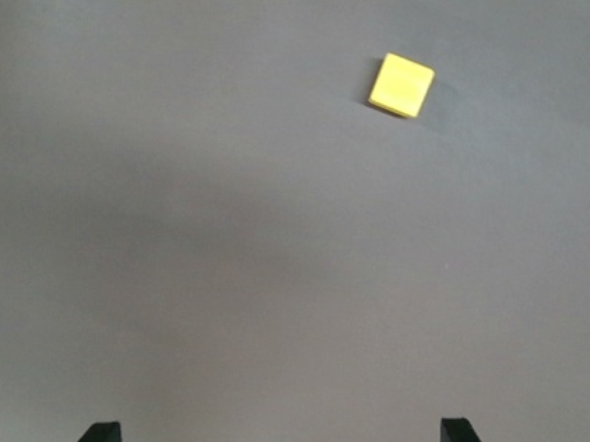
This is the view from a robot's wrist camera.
Jaw opening for the yellow block? Tell me briefly.

4.9 centimetres

Tell me how far into the scene the yellow block sits, measured from the camera. Tell me briefly.

The depth is 52.8 centimetres.

